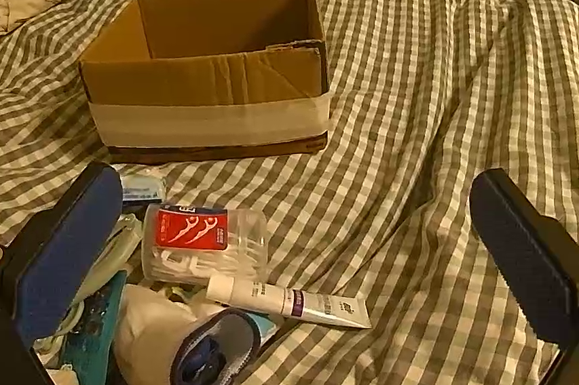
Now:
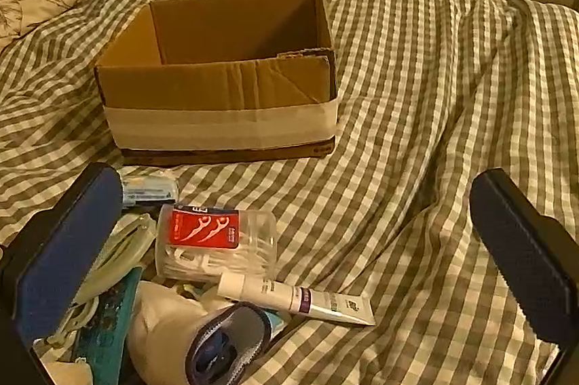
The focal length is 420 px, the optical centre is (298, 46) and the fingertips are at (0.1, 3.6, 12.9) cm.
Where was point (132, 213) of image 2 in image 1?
[123, 212]
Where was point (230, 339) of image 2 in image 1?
[218, 346]
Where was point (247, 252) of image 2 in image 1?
[237, 253]
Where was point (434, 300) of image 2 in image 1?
[431, 302]
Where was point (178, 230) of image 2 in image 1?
[164, 231]
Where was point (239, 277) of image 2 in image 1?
[229, 280]
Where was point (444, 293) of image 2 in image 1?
[442, 294]
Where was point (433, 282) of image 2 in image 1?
[431, 283]
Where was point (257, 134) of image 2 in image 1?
[247, 130]
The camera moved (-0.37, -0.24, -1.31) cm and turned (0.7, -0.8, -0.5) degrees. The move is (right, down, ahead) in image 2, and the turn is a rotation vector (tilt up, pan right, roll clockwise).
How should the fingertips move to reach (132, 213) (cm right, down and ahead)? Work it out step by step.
In image 1: (123, 212)
Lens distortion: too large to triangulate
Estimated depth ≈ 30.2 cm
Right of the camera ≈ -13.4 cm
Down from the camera ≈ 13.5 cm
Offset = (right, down, depth) - fingertips = (-13.4, 13.5, 30.2) - (0.1, 3.6, 12.9) = (-13.5, 9.9, 17.3) cm
Would the fingertips close on that exact spot? no
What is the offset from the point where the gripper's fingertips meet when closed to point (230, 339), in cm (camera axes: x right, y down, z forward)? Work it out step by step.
In image 1: (218, 346)
Lens distortion: too large to triangulate
Estimated depth ≈ 19.2 cm
Right of the camera ≈ -3.8 cm
Down from the camera ≈ 16.5 cm
Offset = (right, down, depth) - fingertips = (-3.8, 16.5, 19.2) - (0.1, 3.6, 12.9) = (-3.9, 12.9, 6.3) cm
Would the fingertips close on that exact spot? no
